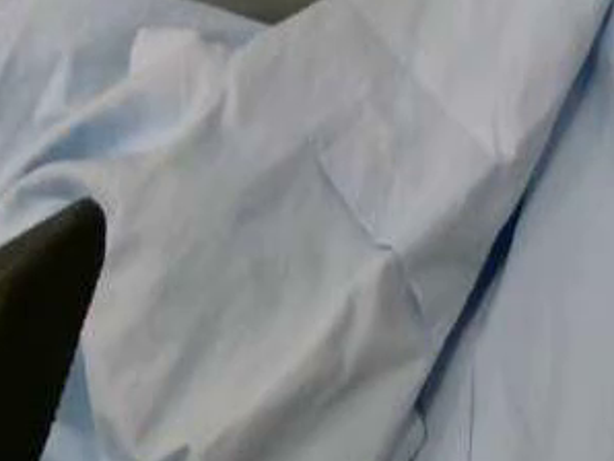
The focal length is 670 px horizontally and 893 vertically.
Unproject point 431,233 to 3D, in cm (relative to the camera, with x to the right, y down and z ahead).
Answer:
(5.7, 0.1, 30.2)

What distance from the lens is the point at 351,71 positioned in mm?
329

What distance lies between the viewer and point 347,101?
32.4 centimetres

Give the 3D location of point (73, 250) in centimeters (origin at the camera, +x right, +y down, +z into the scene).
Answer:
(-3.8, 0.2, 11.0)

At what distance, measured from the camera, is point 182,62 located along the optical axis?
0.346m

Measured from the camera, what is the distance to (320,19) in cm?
33.7

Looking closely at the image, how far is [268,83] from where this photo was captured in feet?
1.070

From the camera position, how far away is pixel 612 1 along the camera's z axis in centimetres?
31.8

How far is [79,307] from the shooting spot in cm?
11.2

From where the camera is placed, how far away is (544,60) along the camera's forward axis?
312mm

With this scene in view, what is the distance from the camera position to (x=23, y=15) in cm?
42.7
